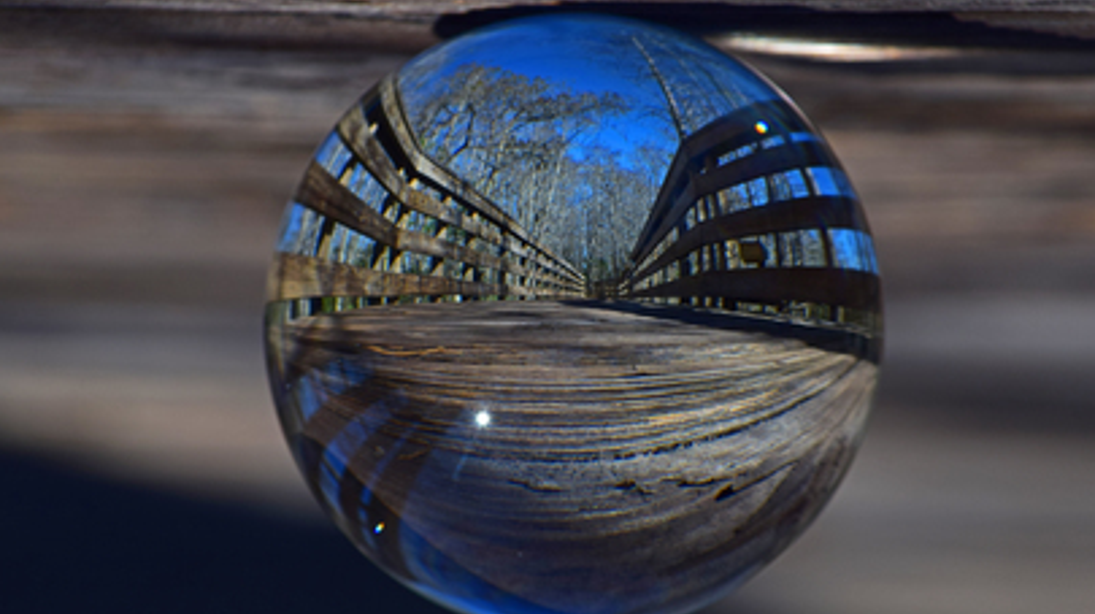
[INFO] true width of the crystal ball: 0.079 m.
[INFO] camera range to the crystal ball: 0.130 m.
